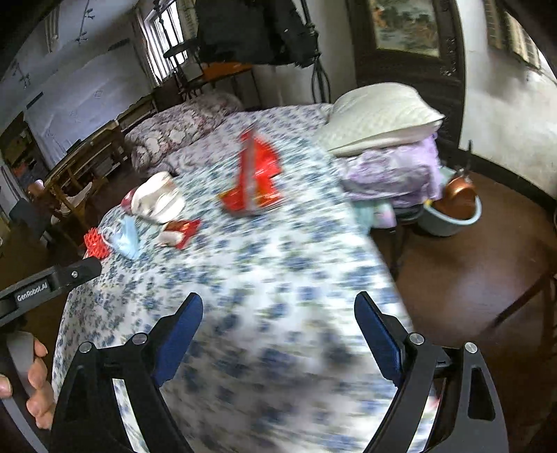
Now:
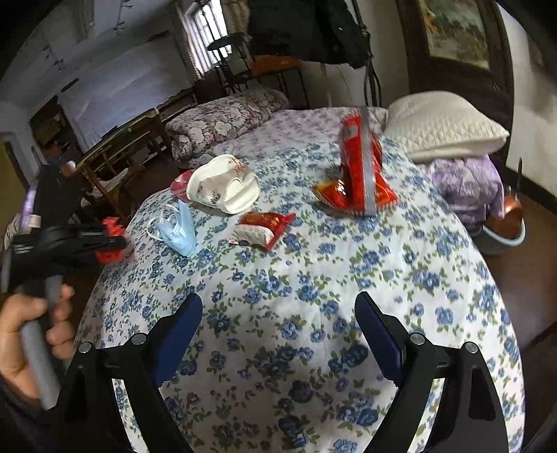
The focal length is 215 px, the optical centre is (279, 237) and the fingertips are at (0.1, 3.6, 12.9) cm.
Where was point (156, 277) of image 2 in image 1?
[112, 278]
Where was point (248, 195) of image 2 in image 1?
[175, 206]
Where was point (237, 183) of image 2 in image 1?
[166, 197]
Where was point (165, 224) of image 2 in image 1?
[115, 236]
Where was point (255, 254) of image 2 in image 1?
[175, 253]
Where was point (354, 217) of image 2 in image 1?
[248, 217]
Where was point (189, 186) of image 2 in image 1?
[132, 203]
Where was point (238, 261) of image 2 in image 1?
[164, 259]
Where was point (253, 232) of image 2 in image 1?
[171, 236]
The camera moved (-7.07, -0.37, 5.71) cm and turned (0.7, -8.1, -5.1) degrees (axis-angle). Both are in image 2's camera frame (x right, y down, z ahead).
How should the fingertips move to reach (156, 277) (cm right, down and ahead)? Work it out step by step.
In image 1: (112, 278)
Lens distortion: too large to triangulate
Estimated depth ≈ 21.6 cm
Right of the camera ≈ -14.2 cm
Down from the camera ≈ 4.6 cm
Offset = (right, down, depth) - fingertips = (-14.2, 4.6, 21.6) - (0.1, 3.6, 12.9) = (-14.3, 1.0, 8.7) cm
Between the fingers? no
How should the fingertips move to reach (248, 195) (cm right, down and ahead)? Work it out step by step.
In image 1: (175, 206)
Lens distortion: too large to triangulate
Estimated depth ≈ 25.4 cm
Right of the camera = (x - centre x) * depth / focal length = (248 - 279) * 25.4 / 215 = -3.7 cm
Down from the camera = (y - centre y) * depth / focal length = (195 - 237) * 25.4 / 215 = -5.0 cm
Offset = (right, down, depth) - fingertips = (-3.7, -5.0, 25.4) - (0.1, 3.6, 12.9) = (-3.8, -8.6, 12.5) cm
Between the fingers? no
